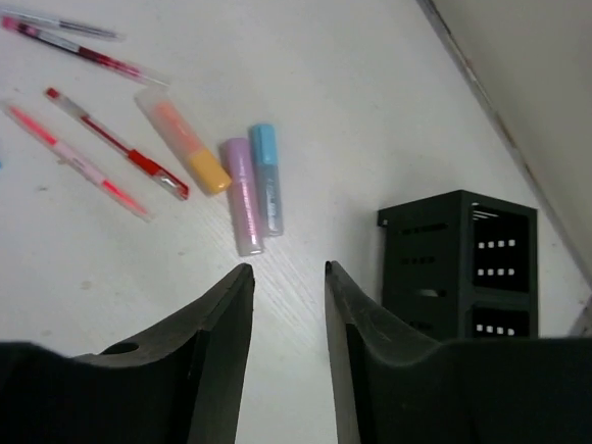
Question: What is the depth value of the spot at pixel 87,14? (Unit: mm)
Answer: 372

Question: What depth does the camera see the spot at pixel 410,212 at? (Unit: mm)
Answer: 419

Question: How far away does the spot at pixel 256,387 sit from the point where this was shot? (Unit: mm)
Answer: 394

